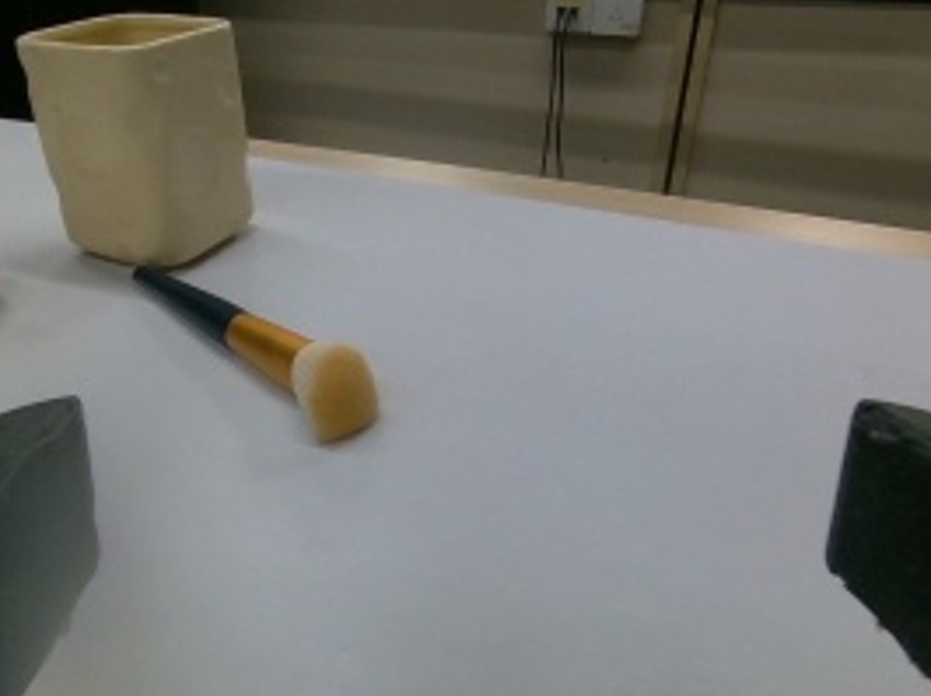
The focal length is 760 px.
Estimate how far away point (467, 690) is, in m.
0.185
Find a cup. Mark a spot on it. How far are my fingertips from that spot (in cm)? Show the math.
Where the fingertips would meet: at (451, 417), depth ≈ 11.2 cm
Cup: at (141, 127), depth ≈ 34.1 cm
Forward = object depth − fingertip depth = 34.1 − 11.2 = 22.9 cm
Right of the fingertips ≈ -12.1 cm
Down from the fingertips ≈ -11.7 cm
Straight-line distance = √(forward² + right² + down²) = √(22.9² + (-12.1)² + (-11.7)²) = 28.4 cm
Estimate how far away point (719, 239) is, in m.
0.404
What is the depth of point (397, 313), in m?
0.345
